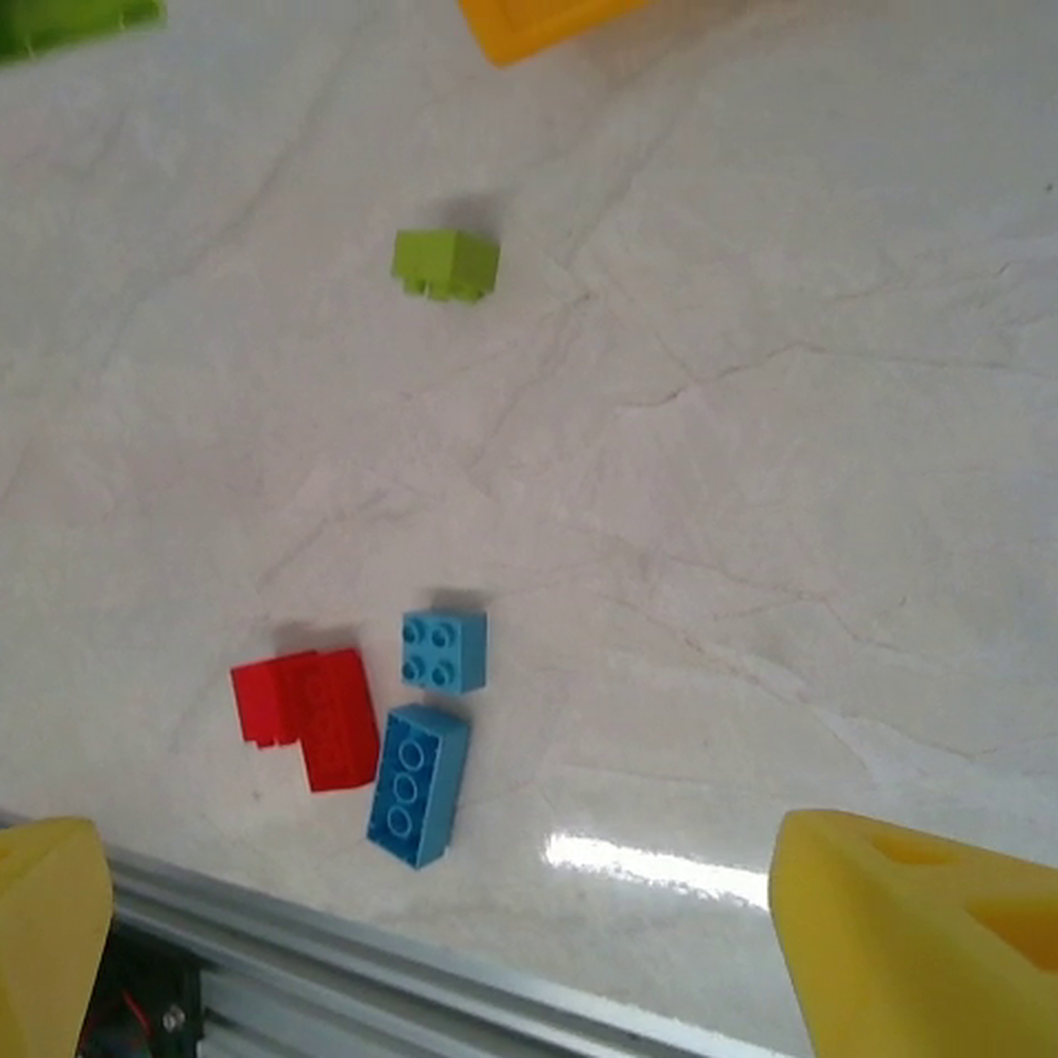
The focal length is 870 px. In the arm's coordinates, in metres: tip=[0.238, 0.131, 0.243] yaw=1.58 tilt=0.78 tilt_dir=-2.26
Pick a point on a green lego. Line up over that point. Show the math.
Green lego: pixel (444, 265)
Spot straight below the gripper: (871, 640)
Gap right in the image ≈ -0.146 m
Gap up in the image ≈ 0.143 m
Image right, in the arm's axes = (cos(yaw), sin(yaw)) = (cos(1.58), sin(1.58)) = (-0.009, 1.000)
Image up, in the arm's axes = (-sin(yaw), cos(yaw)) = (-1.000, -0.009)
Move = gap right × image right + gap up × image up = -0.146 × (-0.009, 1.000) + 0.143 × (-1.000, -0.009) = (-0.142, -0.147) m
Target = tip + move = (0.238, 0.131) + (-0.142, -0.147) = (0.096, -0.016) m
Length of the move = √((-0.142)² + (-0.147)²) = 0.204 m
Already lined up (within 0.02 m)? 0.204 ≥ 0.02, so no
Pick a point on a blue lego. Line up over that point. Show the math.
Blue lego: pixel (424, 739)
Spot straight below the gripper: (871, 640)
Gap right in the image ≈ -0.173 m
Gap up in the image ≈ -0.051 m
Image right, in the arm's axes = (cos(yaw), sin(yaw)) = (cos(1.58), sin(1.58)) = (-0.009, 1.000)
Image up, in the arm's axes = (-sin(yaw), cos(yaw)) = (-1.000, -0.009)
Move = gap right × image right + gap up × image up = -0.173 × (-0.009, 1.000) + (-0.051) × (-1.000, -0.009) = (0.053, -0.173) m
Target = tip + move = (0.238, 0.131) + (0.053, -0.173) = (0.291, -0.042) m
Length of the move = √(0.053² + (-0.173)²) = 0.181 m
Already lined up (within 0.02 m)? 0.181 ≥ 0.02, so no
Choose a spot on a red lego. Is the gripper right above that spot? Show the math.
Red lego: pixel (267, 684)
Spot straight below the gripper: (871, 640)
Gap right in the image ≈ -0.257 m
Gap up in the image ≈ -0.034 m
Image right, in the arm's axes = (cos(yaw), sin(yaw)) = (cos(1.58), sin(1.58)) = (-0.009, 1.000)
Image up, in the arm's axes = (-sin(yaw), cos(yaw)) = (-1.000, -0.009)
Move = gap right × image right + gap up × image up = -0.257 × (-0.009, 1.000) + (-0.034) × (-1.000, -0.009) = (0.036, -0.257) m
Target = tip + move = (0.238, 0.131) + (0.036, -0.257) = (0.274, -0.126) m
Length of the move = √(0.036² + (-0.257)²) = 0.260 m
Lined up (within 0.02 m)? 0.260 ≥ 0.02, so no
